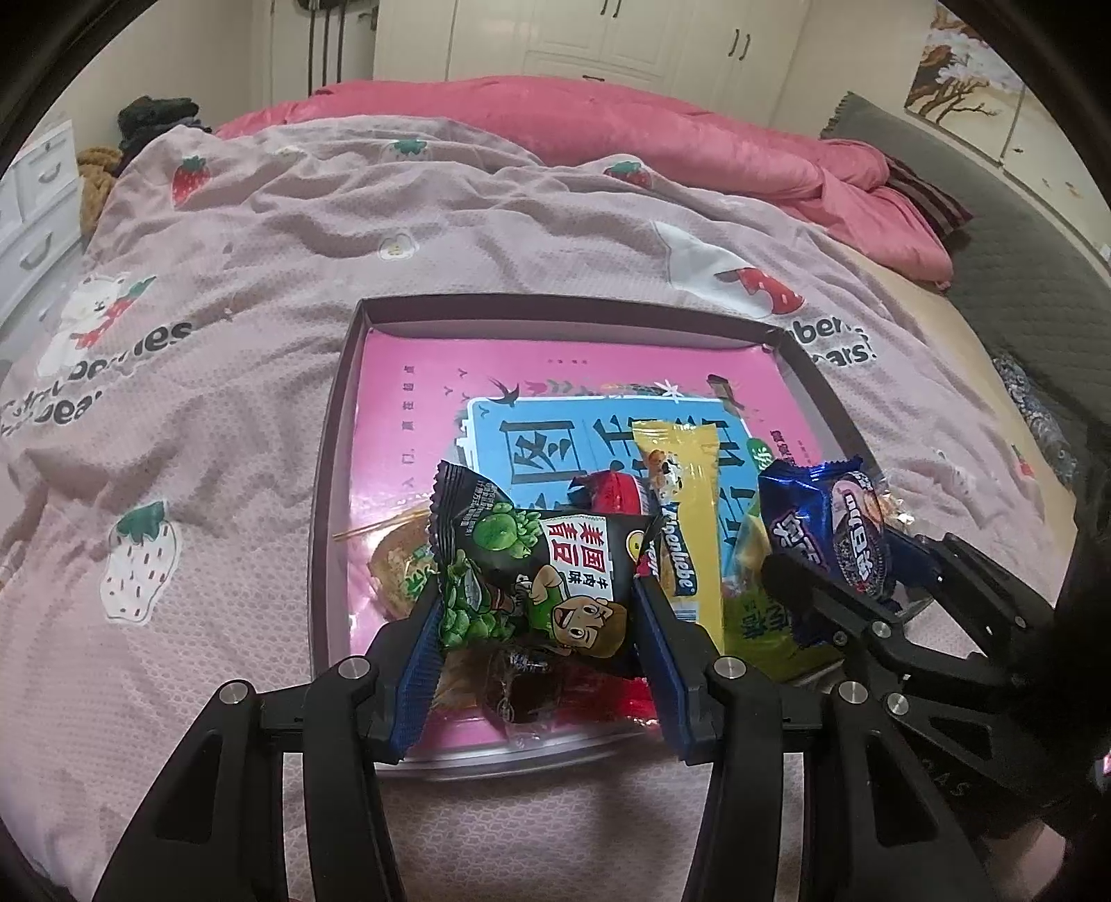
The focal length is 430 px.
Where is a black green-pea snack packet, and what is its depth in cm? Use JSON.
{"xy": [534, 577], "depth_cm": 10.3}
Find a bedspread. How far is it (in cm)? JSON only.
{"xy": [198, 449], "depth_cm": 15.7}
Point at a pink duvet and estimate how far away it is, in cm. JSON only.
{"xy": [827, 183], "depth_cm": 65.2}
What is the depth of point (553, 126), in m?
0.45
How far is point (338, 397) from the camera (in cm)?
17.3
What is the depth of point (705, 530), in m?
0.15
